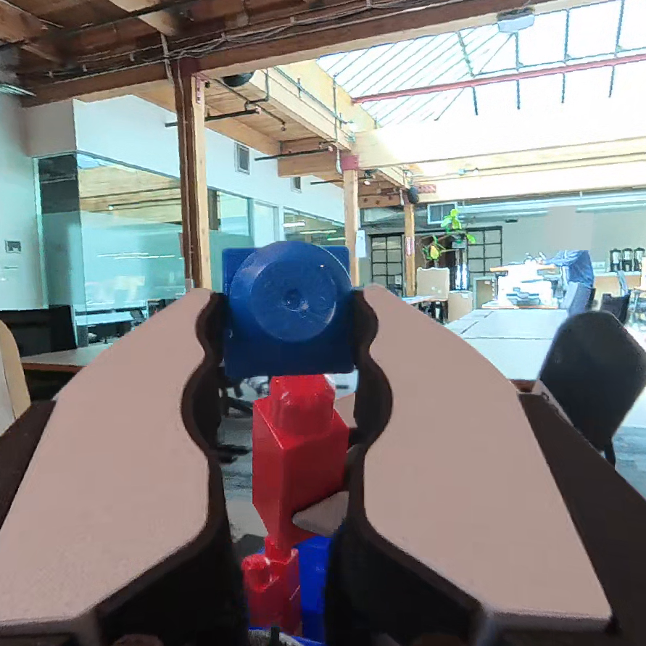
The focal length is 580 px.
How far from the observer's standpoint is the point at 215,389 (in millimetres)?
103

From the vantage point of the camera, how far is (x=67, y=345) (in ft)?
10.420

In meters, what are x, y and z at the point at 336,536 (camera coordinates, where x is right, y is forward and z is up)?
(0.005, 0.264, -0.097)

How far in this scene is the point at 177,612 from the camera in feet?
0.226

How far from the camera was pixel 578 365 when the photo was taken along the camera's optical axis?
28.8cm

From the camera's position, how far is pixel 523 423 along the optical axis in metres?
0.090

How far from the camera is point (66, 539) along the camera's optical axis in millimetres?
69

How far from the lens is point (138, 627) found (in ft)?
0.212

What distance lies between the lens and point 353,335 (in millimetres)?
129

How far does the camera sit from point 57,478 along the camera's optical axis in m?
0.077
